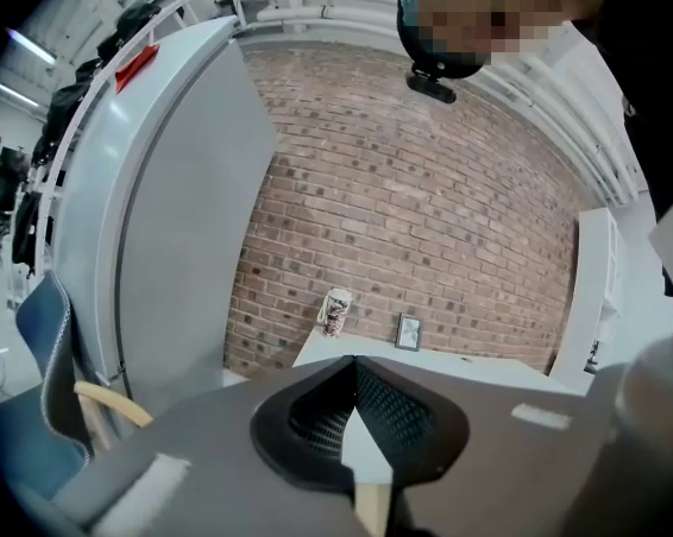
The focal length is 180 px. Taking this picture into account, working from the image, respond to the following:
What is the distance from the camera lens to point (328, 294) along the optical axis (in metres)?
0.655

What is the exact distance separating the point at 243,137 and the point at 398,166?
2.082 feet

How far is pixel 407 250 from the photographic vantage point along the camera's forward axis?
0.735m

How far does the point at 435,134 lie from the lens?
0.715m

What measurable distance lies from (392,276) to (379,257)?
0.099 m

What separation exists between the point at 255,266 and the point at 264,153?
464 mm

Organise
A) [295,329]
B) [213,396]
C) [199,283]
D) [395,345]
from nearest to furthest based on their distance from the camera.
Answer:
[213,396] → [199,283] → [395,345] → [295,329]

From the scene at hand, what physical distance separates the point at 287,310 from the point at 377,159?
78.1cm

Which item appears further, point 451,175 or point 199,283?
point 451,175

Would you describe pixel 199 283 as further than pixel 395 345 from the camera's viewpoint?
No

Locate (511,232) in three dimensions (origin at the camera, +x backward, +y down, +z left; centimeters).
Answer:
(-71.2, -20.4, -94.2)

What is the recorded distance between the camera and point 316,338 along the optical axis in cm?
62.7

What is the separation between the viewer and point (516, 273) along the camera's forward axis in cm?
71.5

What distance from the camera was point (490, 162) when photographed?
70.6 centimetres

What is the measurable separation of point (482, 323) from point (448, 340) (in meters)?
0.211

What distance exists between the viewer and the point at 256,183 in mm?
641

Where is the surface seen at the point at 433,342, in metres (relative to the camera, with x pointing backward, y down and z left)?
(-0.738, 0.352, -0.452)

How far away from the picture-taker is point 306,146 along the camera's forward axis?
74.0cm

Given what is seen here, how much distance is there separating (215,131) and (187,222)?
0.803ft

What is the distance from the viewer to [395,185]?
0.730 meters

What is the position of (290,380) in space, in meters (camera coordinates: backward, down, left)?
(-0.075, 0.052, 0.022)

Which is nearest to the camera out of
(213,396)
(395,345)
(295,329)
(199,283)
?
(213,396)
